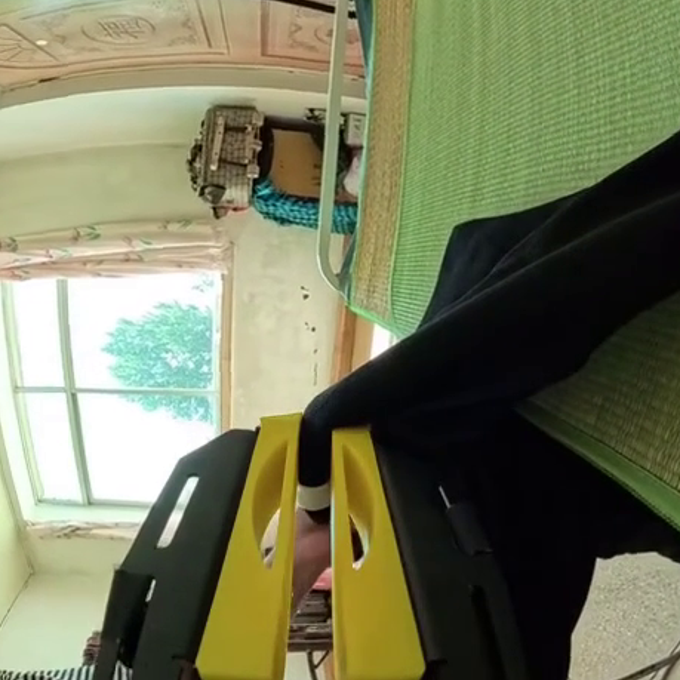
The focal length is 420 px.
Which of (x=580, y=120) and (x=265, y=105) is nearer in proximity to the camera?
(x=580, y=120)

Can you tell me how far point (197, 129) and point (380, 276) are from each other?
91.59 inches

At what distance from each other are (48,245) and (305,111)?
6.871 feet

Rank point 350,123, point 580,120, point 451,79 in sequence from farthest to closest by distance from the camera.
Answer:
point 350,123
point 451,79
point 580,120

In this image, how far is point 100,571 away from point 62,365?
6.701 ft

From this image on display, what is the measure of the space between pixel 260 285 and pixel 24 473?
287.5 centimetres

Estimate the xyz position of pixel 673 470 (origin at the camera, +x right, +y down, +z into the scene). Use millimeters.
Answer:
(187, 61, 181)

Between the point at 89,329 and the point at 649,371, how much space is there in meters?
3.641

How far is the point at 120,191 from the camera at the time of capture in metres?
2.751

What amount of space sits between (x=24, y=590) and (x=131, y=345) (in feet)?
8.759

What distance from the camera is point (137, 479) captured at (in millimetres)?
3459

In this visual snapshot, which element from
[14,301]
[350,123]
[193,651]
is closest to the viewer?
[193,651]

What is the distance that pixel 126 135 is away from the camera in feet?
8.166

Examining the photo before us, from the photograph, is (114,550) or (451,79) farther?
(114,550)

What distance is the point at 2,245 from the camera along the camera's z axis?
8.568 ft

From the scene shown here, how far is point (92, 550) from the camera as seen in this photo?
3176 mm

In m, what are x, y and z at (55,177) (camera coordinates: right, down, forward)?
(-2.069, -1.327, 2.625)

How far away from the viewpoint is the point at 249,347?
3.210 metres

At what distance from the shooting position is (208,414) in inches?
134.06

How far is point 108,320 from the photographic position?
121.72 inches

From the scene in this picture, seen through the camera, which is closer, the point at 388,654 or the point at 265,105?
the point at 388,654

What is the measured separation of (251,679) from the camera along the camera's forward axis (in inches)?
1.90

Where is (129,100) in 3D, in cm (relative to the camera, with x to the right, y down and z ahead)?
(-107.3, -133.6, 191.5)
